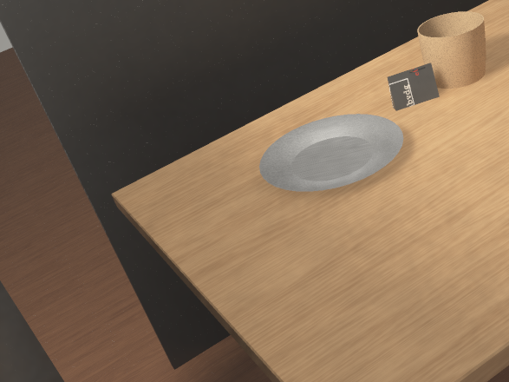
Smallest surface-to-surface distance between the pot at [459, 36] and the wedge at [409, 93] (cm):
1.2 cm
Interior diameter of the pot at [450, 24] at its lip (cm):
10.3 cm
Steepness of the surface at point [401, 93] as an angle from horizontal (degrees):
73 deg
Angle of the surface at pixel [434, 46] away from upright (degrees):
1 deg
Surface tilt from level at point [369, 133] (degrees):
19 deg
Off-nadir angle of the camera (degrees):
60 deg
